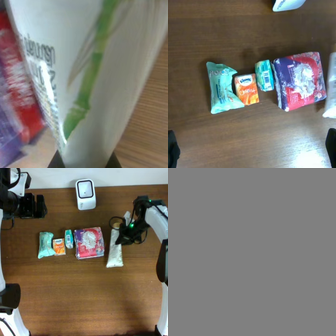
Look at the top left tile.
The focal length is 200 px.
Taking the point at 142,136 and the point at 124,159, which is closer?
the point at 142,136

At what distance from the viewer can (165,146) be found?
0.397ft

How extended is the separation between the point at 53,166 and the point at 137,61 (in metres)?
0.056

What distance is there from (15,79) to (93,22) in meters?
0.072

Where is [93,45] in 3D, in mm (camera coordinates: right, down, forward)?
(4, -15, 78)

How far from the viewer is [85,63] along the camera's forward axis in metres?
0.079

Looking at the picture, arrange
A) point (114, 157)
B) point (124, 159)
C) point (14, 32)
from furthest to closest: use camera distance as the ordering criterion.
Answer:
point (124, 159), point (14, 32), point (114, 157)

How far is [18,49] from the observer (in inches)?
4.88

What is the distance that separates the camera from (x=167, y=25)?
8.2cm

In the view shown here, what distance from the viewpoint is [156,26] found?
82 mm

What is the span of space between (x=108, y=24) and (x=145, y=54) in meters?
0.025

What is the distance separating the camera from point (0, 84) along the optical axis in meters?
0.118

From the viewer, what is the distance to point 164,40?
87mm

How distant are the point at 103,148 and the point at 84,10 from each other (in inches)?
2.10

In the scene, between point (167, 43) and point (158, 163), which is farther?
point (158, 163)

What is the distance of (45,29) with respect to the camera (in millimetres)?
77

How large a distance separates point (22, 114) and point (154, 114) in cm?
8.2

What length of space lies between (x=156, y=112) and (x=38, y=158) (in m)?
0.160

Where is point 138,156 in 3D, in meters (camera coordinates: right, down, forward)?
(0.037, 0.049, 0.138)

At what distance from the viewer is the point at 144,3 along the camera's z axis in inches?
3.04

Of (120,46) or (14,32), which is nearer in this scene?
(120,46)

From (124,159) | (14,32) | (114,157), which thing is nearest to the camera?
(114,157)

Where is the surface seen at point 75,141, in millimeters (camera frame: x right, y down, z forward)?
(-3, 21, 77)
